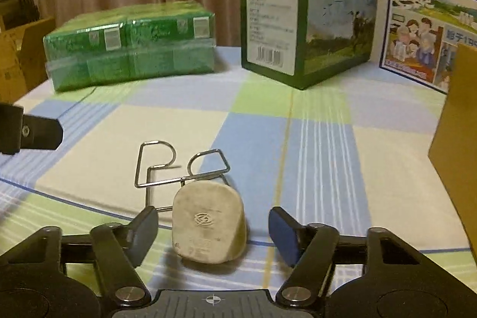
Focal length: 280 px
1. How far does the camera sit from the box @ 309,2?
0.316 m
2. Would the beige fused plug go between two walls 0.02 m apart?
no
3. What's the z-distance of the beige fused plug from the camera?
0.165 m
